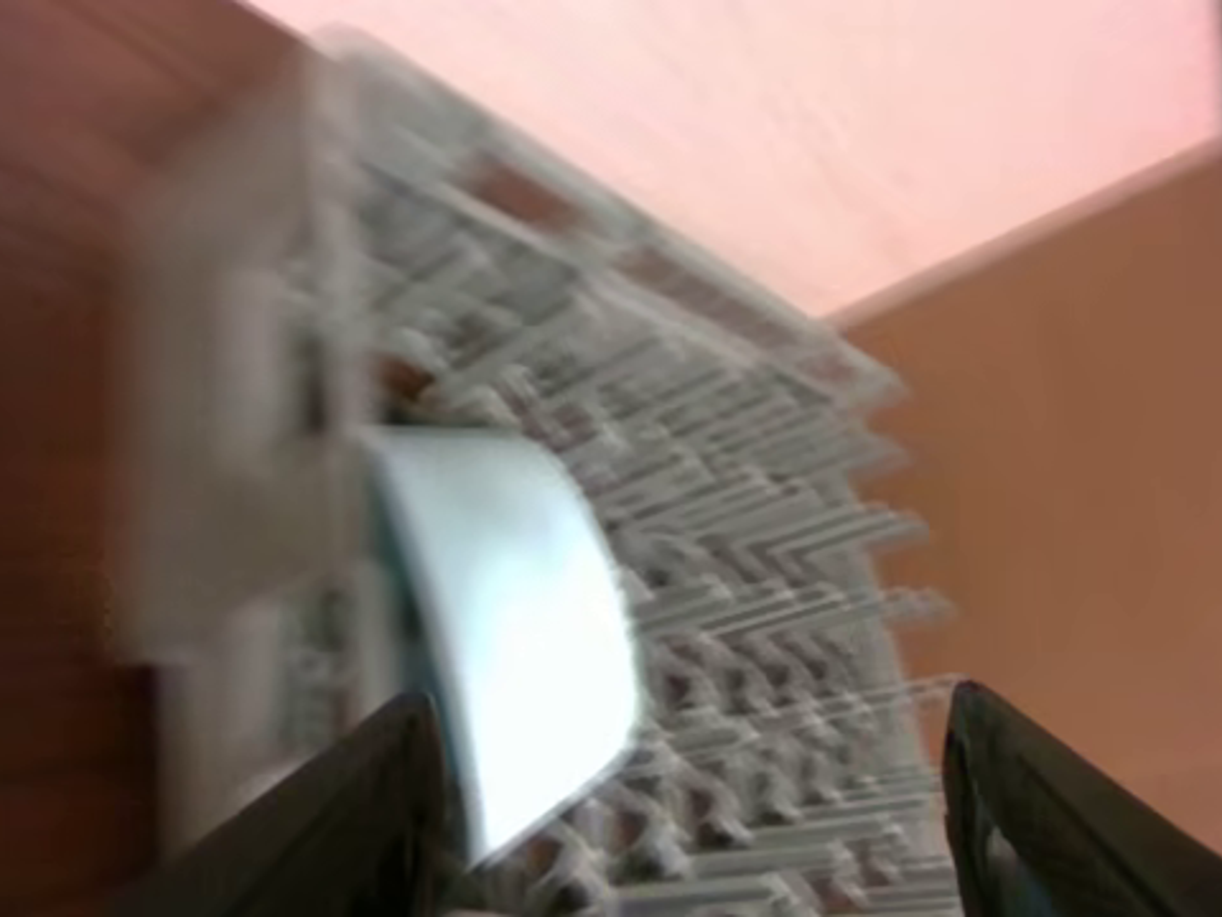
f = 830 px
length (the light-blue bowl at pixel <507, 635>) (cm): 10
the light-blue bowl at pixel <507, 635> observed depth (cm): 19
